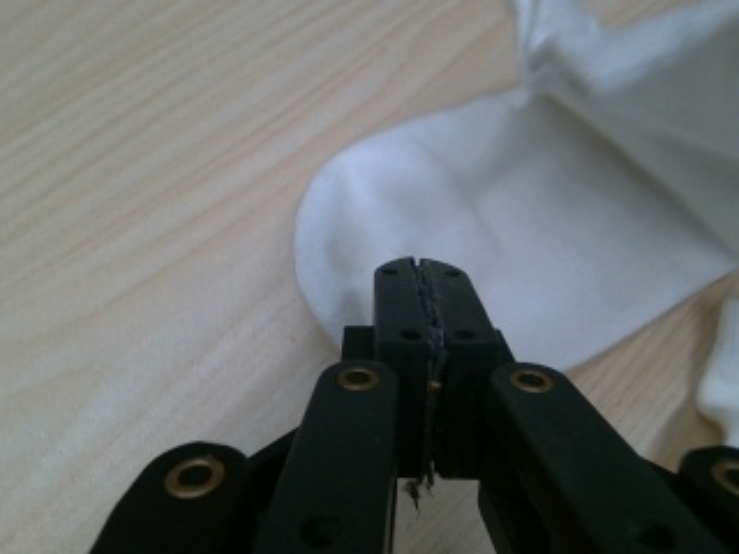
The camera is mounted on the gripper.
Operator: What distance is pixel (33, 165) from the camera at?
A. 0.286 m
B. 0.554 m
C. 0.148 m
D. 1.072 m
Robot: C
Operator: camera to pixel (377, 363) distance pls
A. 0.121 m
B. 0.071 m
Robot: B
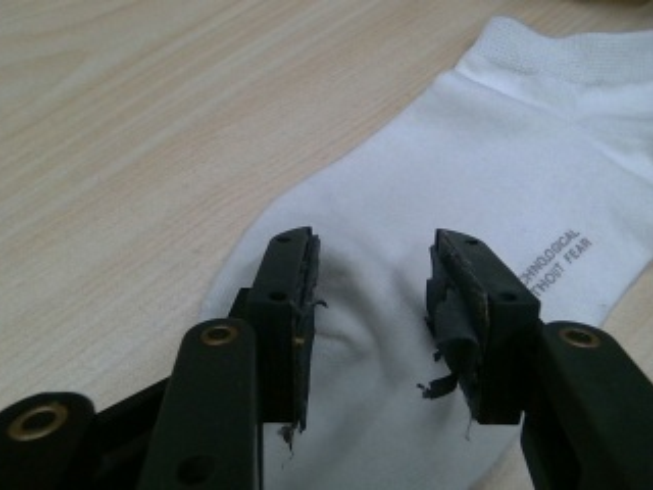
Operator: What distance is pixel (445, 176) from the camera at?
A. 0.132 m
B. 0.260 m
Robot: A
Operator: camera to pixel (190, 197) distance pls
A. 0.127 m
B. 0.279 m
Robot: A
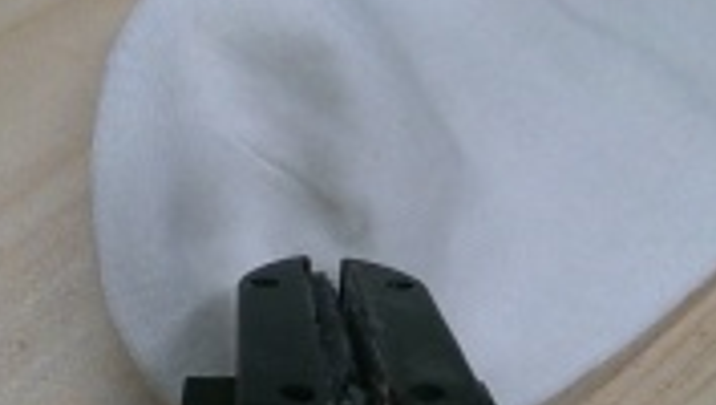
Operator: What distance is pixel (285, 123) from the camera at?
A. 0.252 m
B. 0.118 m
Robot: B
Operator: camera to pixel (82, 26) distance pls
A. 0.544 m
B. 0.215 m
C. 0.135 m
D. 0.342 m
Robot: C
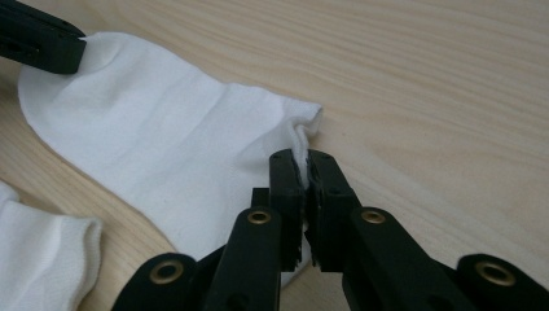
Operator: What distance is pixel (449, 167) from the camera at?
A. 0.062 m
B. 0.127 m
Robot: B
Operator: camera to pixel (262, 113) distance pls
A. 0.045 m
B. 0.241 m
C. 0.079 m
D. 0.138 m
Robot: D
